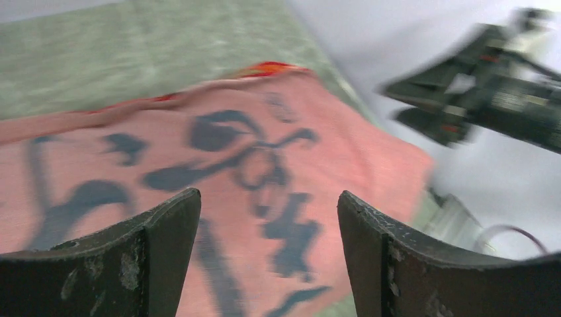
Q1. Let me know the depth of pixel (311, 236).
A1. 28.4 centimeters

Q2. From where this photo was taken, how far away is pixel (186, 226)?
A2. 12.7 centimeters

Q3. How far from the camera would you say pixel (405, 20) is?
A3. 55.7 centimeters

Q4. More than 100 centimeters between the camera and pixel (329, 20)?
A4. Nope

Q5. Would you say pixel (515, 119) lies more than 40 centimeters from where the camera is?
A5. Nope

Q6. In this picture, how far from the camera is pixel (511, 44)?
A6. 28.7 centimeters

